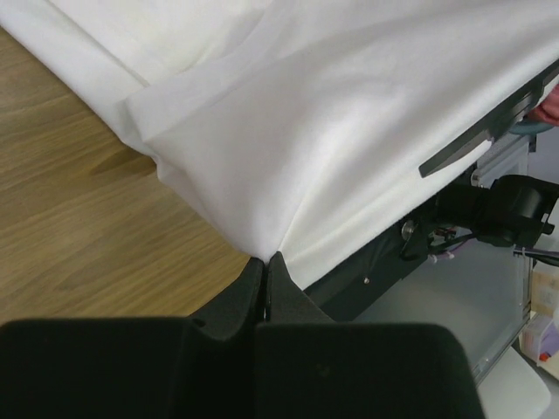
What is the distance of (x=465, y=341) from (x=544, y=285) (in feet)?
1.03

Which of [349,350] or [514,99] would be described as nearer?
[349,350]

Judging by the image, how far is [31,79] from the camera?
8.68 inches

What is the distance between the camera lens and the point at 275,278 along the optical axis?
0.350 feet

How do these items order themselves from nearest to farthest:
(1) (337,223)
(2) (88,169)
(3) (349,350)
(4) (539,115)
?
(3) (349,350) < (1) (337,223) < (2) (88,169) < (4) (539,115)

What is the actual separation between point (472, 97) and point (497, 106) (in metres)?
0.01

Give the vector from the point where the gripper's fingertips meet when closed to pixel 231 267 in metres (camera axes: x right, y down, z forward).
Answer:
(-0.044, 0.035, 0.193)

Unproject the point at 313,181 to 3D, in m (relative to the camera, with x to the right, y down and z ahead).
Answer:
(0.014, -0.015, 0.154)

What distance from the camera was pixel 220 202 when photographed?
160 millimetres

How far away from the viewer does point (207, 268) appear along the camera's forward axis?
32.7cm

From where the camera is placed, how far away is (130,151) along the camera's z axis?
10.41 inches

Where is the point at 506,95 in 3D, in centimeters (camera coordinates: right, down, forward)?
(10.6, -5.6, 16.0)

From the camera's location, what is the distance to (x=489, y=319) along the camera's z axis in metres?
0.75

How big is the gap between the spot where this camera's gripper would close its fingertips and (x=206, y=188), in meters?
0.05

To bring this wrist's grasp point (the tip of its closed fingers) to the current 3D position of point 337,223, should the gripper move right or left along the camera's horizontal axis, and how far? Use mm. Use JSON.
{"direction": "right", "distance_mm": 31}

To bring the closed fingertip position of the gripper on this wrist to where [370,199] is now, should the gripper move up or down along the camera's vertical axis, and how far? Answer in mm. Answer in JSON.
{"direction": "up", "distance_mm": 25}

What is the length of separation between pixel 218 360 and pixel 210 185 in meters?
0.13

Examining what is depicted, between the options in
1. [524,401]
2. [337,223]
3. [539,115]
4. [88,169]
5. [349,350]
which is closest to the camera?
[349,350]

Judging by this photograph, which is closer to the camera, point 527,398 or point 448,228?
point 448,228

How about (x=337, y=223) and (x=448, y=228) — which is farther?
(x=448, y=228)

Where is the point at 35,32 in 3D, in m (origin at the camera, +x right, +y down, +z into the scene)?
(-0.158, -0.116, 0.216)

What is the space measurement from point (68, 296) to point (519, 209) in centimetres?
47.7

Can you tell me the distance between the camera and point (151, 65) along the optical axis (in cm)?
25.0

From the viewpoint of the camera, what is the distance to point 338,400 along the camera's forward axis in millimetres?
29

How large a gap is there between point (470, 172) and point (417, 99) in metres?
0.46

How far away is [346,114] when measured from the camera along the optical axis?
0.17m

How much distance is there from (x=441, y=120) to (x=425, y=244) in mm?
408
